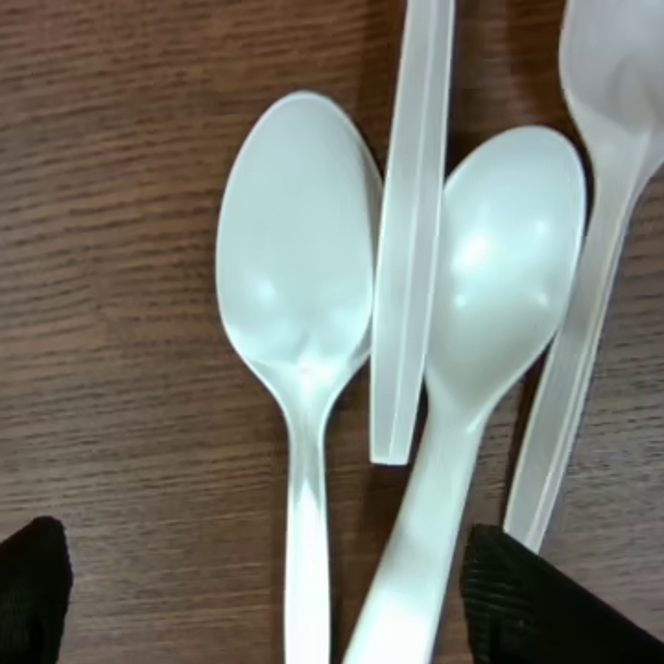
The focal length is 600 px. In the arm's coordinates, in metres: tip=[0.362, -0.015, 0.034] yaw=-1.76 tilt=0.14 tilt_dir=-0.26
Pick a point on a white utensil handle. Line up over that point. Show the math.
White utensil handle: at (393, 635)
Going straight down, the gripper lands at: (262, 426)
Offset right in the picture ~ 0.033 m
Offset up in the picture ~ -0.054 m
Picture right, in the arm's axes = (cos(yaw), sin(yaw)) = (cos(-1.76), sin(-1.76)) = (-0.188, -0.982)
Picture up, in the arm's axes = (-sin(yaw), cos(yaw)) = (0.982, -0.188)
Move = offset right * picture right + offset up * picture up = 0.033 * (-0.188, -0.982) + (-0.054) * (0.982, -0.188) = (-0.059, -0.022) m
Target = tip + move = (0.362, -0.015) + (-0.059, -0.022) = (0.303, -0.037) m
Distance to move = sqrt((-0.059)**2 + (-0.022)**2) = 0.063 m
Lined up already (within 0.02 m)? 0.063 >= 0.02, so no
